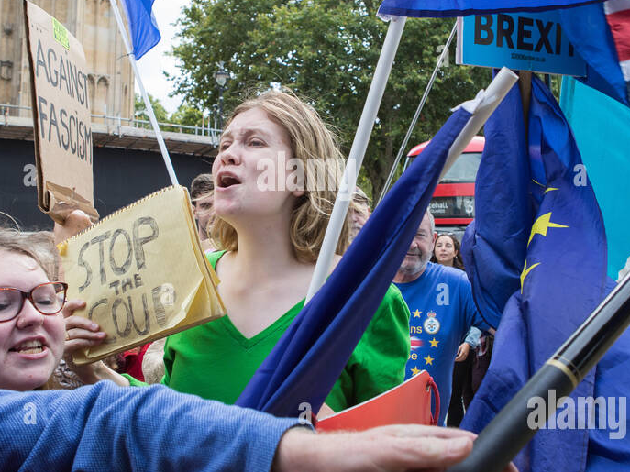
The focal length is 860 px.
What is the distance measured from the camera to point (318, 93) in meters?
25.3

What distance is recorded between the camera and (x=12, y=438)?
1.40 metres

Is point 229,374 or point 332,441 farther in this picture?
point 229,374

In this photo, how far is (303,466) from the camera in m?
1.19

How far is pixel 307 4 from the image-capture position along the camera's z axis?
2534cm

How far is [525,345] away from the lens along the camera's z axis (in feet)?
8.35

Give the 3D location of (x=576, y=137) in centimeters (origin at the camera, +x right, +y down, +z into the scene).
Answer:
(85, -32, 280)

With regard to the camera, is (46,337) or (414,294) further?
(414,294)

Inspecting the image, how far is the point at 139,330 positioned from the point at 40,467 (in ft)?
2.15

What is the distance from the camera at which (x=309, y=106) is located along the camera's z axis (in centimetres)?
269

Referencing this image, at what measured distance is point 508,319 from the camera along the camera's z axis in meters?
2.58

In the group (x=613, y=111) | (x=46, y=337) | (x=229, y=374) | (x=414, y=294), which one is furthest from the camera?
(x=414, y=294)

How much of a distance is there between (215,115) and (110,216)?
26.5 meters

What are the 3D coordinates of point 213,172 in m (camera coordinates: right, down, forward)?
(-0.31, -0.20, 2.65)

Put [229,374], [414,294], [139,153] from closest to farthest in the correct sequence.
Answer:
[229,374]
[414,294]
[139,153]

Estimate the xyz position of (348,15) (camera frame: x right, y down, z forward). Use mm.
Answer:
(966, -6467, 25060)

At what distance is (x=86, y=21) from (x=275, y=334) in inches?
762

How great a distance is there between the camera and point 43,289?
1933 mm

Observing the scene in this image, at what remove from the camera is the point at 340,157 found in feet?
9.18

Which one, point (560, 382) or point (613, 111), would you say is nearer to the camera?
point (560, 382)

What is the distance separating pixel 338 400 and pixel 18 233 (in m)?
0.97

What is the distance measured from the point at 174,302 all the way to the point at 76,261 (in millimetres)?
437

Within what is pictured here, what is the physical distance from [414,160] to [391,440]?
1.06 m
